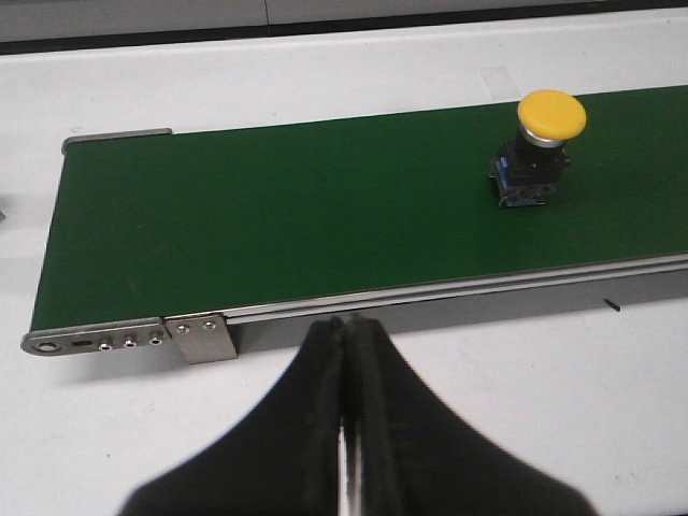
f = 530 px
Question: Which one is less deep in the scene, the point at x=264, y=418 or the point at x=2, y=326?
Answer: point at x=264, y=418

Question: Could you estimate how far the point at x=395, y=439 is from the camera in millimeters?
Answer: 72

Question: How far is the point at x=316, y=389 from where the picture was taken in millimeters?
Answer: 87

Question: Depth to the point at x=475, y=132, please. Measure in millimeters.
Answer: 394

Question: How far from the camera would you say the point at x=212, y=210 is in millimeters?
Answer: 354

